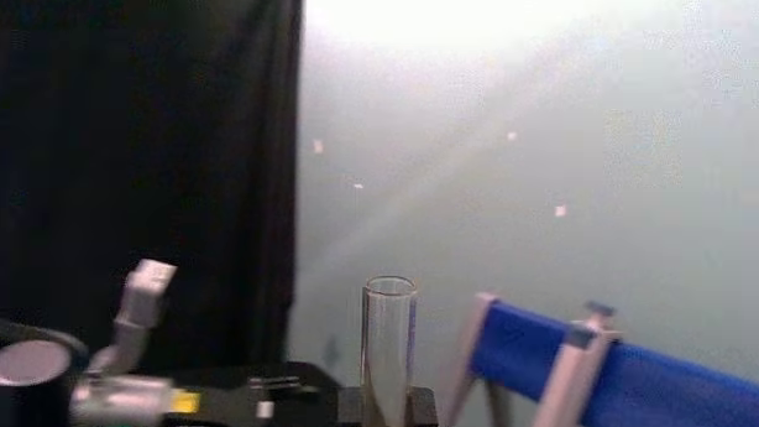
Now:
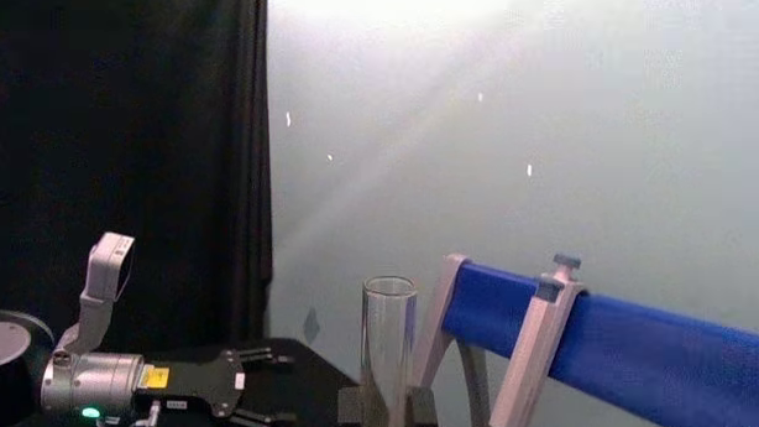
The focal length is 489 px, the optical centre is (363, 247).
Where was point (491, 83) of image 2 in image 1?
[523, 123]
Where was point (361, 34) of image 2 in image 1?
[394, 68]
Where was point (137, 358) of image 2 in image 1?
[168, 382]
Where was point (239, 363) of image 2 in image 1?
[265, 391]
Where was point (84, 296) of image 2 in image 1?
[120, 320]
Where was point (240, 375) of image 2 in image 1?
[265, 404]
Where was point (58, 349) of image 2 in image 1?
[93, 370]
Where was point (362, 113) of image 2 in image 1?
[392, 145]
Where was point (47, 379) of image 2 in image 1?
[80, 398]
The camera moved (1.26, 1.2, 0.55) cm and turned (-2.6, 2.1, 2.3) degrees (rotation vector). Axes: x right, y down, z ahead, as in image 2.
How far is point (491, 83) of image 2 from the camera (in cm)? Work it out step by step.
In image 1: (523, 123)
Lens distortion: small
Without the rotation = (523, 123) rotated by (2.6, -2.1, -2.3) degrees = (500, 95)
Shift in y = 95 - 83 = 12 px
Pixels from centre = 95 - 247 = -152 px
Depth = (focal length × move down - pixels from centre × move ahead) / shift = (489 × 1.2 - (-152) × 0.55) / 12 = (586.8 - (-83.6)) / 12 = 670.4 / 12 = 55.9 cm
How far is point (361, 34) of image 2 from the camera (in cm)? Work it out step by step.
In image 1: (394, 68)
Lens distortion: small
Without the rotation = (394, 68) rotated by (2.6, -2.1, -2.3) degrees = (369, 42)
Shift in x = 369 - 361 = 8 px, too small to triangulate
Estimated depth ≈ 77.6 cm
